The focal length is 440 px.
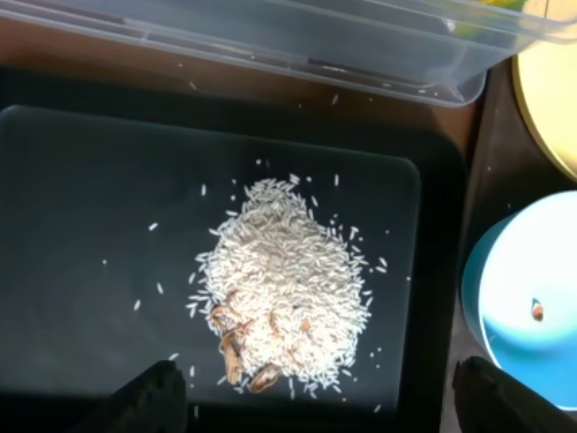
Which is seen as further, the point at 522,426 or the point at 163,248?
the point at 163,248

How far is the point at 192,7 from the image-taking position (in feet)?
0.750

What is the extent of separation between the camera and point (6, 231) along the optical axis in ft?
0.813

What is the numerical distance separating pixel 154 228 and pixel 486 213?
203mm

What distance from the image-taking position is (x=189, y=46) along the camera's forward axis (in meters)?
0.257

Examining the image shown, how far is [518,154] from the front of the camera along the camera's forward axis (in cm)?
27.5

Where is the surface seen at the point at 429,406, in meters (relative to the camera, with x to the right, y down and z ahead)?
(0.080, 0.108, 0.241)

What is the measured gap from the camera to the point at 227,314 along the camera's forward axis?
10.01 inches

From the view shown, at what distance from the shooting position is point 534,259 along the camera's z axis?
0.267m

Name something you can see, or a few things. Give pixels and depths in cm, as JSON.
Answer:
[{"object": "black bin", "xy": [57, 228], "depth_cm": 25.0}, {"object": "rice-like scraps", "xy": [285, 289], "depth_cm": 25.4}]

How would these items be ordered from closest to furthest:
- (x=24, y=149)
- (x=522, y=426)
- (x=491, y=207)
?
(x=522, y=426) < (x=24, y=149) < (x=491, y=207)

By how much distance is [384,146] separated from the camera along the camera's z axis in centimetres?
25.7

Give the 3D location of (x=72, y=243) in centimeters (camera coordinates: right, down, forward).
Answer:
(-12.0, 1.5, 25.1)

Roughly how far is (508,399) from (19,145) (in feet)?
0.874

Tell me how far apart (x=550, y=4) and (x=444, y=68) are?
0.060 m

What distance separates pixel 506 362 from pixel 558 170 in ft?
0.424

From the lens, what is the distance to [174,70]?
259mm
